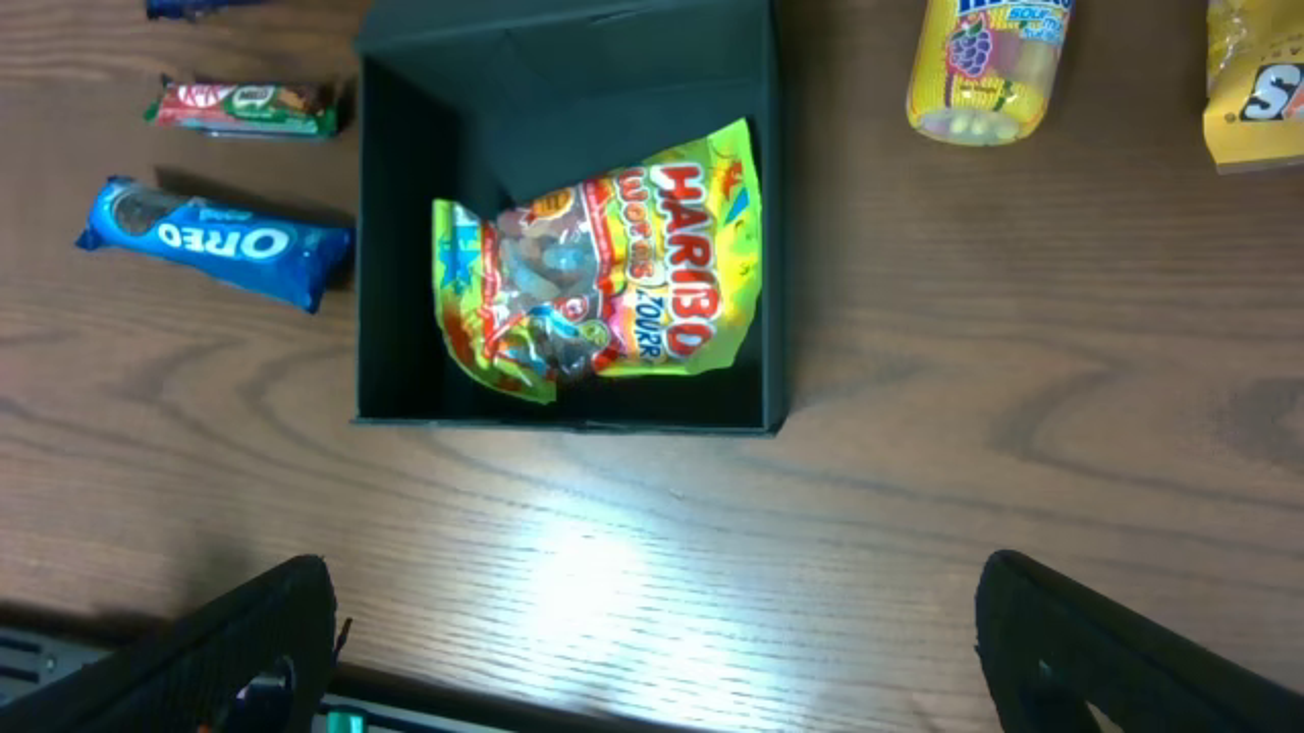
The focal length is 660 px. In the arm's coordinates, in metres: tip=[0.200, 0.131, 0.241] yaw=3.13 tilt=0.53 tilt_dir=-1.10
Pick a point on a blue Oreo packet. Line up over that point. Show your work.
Blue Oreo packet: pixel (269, 255)
Spot straight below the gripper: (778, 449)
Gap right in the picture: about -0.284 m
Gap up in the picture: about 0.105 m
Picture right, in the arm's axes = (cos(yaw), sin(yaw)) = (cos(3.13), sin(3.13)) = (-1.000, 0.012)
Picture up, in the arm's axes = (-sin(yaw), cos(yaw)) = (-0.012, -1.000)
Move = gap right * picture right + gap up * picture up = -0.284 * (-1.000, 0.012) + 0.105 * (-0.012, -1.000) = (0.283, -0.108) m
Goal = tip + move = (0.200, 0.131) + (0.283, -0.108) = (0.483, 0.023) m
Distance to move = sqrt(0.283^2 + (-0.108)^2) = 0.303 m
Lined up before the move (within 0.02 m)? 0.303 >= 0.02, so no
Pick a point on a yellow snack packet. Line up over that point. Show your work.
Yellow snack packet: pixel (1243, 121)
Spot straight below the gripper: (778, 449)
Gap right in the picture: about 0.177 m
Gap up in the picture: about 0.135 m
Picture right, in the arm's axes = (cos(yaw), sin(yaw)) = (cos(3.13), sin(3.13)) = (-1.000, 0.012)
Picture up, in the arm's axes = (-sin(yaw), cos(yaw)) = (-0.012, -1.000)
Move = gap right * picture right + gap up * picture up = 0.177 * (-1.000, 0.012) + 0.135 * (-0.012, -1.000) = (-0.179, -0.133) m
Goal = tip + move = (0.200, 0.131) + (-0.179, -0.133) = (0.021, -0.002) m
Distance to move = sqrt((-0.179)^2 + (-0.133)^2) = 0.223 m
Lined up before the move (within 0.02 m)? 0.223 >= 0.02, so no
